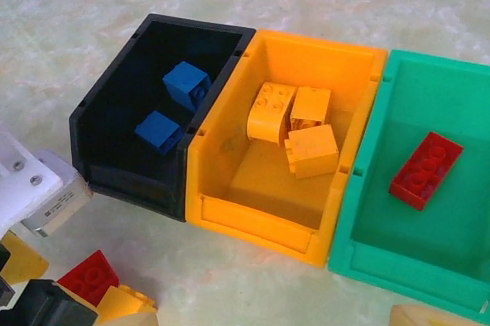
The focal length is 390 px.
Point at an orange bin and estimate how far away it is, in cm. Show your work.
Position in the image: (246, 196)
Edges: (247, 239), (307, 38)
Span in the image = sqrt((307 - 247)^2 + (239 - 38)^2) = 210 px
True span: about 18.1 cm
Depth = focal length * true span / span in the image = 390 * 18.1 / 210 = 33.6 cm
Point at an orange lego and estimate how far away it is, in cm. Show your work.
Position in the image: (268, 119)
Edges: (264, 140), (276, 83)
Span in the image = sqrt((276 - 264)^2 + (140 - 83)^2) = 58 px
True span: about 5.7 cm
Depth = focal length * true span / span in the image = 390 * 5.7 / 58 = 38.3 cm
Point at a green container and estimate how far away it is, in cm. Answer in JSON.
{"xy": [464, 254], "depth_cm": 30.4}
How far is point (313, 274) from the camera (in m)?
0.316
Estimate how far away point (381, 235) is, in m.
0.320
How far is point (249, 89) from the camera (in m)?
0.349
